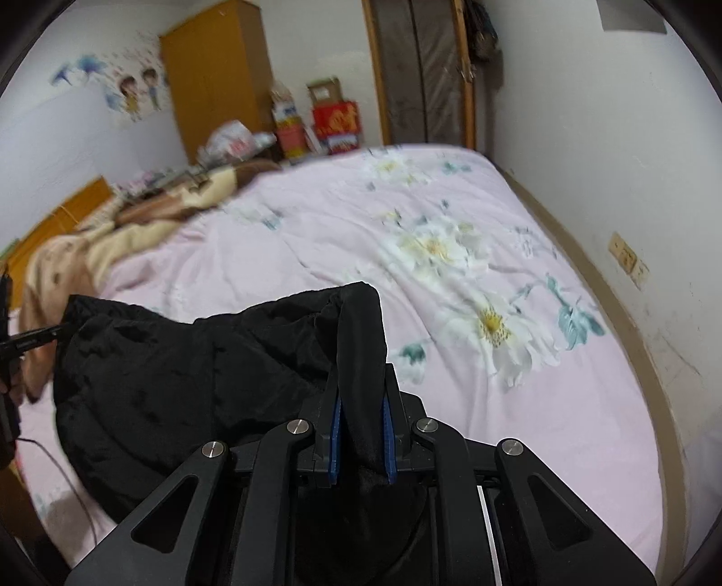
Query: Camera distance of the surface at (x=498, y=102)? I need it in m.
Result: 1.611 metres
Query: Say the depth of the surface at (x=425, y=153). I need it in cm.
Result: 90.1 centimetres
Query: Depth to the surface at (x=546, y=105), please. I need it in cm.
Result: 97.5 centimetres
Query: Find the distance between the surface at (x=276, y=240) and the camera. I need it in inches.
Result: 23.8 inches
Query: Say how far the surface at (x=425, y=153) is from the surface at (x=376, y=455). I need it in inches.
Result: 41.3 inches
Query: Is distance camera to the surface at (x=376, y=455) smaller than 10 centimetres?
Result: yes
